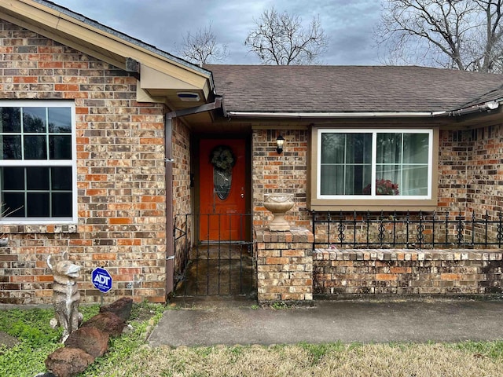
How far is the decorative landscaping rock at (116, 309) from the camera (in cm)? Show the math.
Edge pixels: (101, 307), (129, 318)
Real span ≈ 33.3 cm
Span in pixels = sqrt((129 - 101)^2 + (318 - 307)^2) = 30 px
Focal length ≈ 340 px
Depth = focal length * real span / span in pixels = 340 * 33.3 / 30 = 377.4 cm
